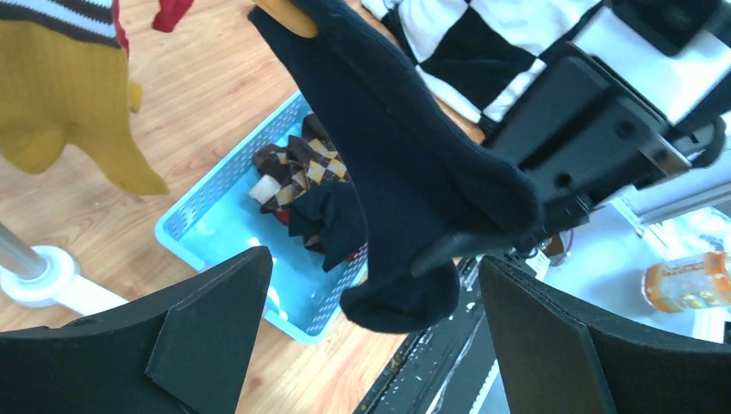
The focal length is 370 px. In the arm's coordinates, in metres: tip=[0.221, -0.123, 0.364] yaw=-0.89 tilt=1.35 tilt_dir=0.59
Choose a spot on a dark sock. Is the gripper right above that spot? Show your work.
Dark sock: at (427, 177)
Spot straight below the gripper: (259, 345)
Error right in the image ≈ 0.024 m
Error up in the image ≈ 0.039 m
Image right, in the arm's axes = (cos(yaw), sin(yaw)) = (cos(-0.89), sin(-0.89)) = (0.629, -0.777)
Image up, in the arm's axes = (-sin(yaw), cos(yaw)) = (0.777, 0.629)
Move = error right * image right + error up * image up = 0.024 * (0.629, -0.777) + 0.039 * (0.777, 0.629) = (0.045, 0.006) m
Goal = tip + move = (0.221, -0.123) + (0.045, 0.006) = (0.266, -0.117) m
Distance to move = sqrt(0.045^2 + 0.006^2) = 0.045 m
Lined up (within 0.02 m)? 0.045 >= 0.02, so no
